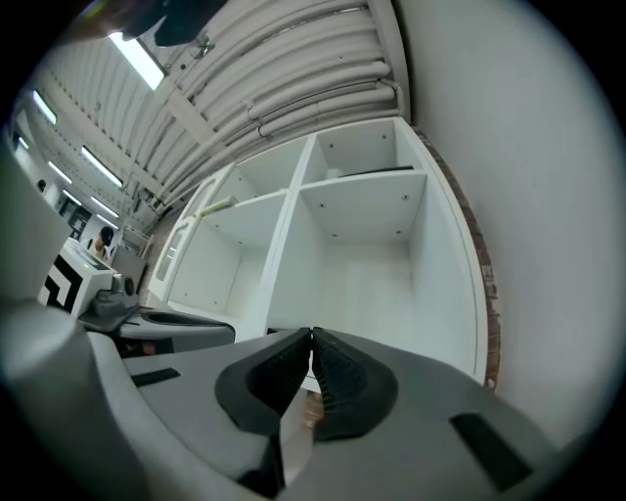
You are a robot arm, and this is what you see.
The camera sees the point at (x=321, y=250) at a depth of 422 millimeters.
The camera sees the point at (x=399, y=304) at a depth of 342 millimeters.
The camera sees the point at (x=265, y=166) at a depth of 583 millimeters.
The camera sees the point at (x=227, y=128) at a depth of 892 millimeters.
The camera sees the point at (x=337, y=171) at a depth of 374 millimeters.
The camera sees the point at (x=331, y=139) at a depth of 436 millimeters.
